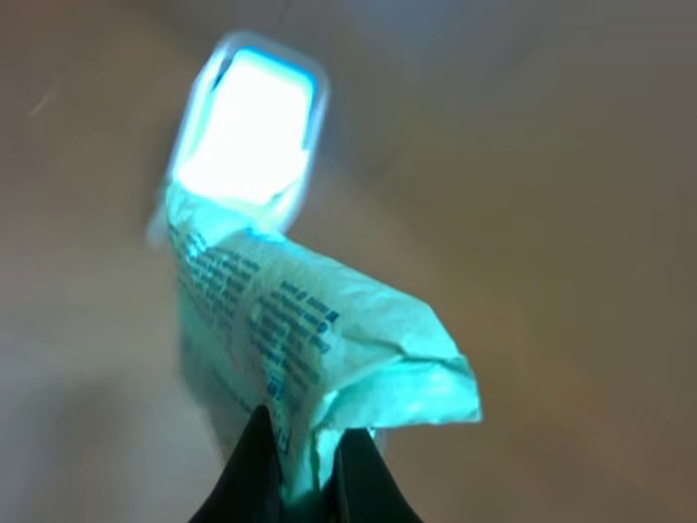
(1) Could you tell me how far apart the surface at <552, 224> and the surface at <32, 343> really are in centimeters? No need to be exact.
Solution: 39
(2) Could you tell me how far apart the surface at <675, 363> and the surface at <556, 208> really are in centimeters? No need to be exact.
Solution: 20
(3) Could you tell me how far apart the surface at <352, 465> and the surface at <569, 416> really are in centimeters? No need to be exact.
Solution: 51
(4) Quick one: depth of the surface at <552, 224> in centimeters? No need to be exact.
Solution: 40
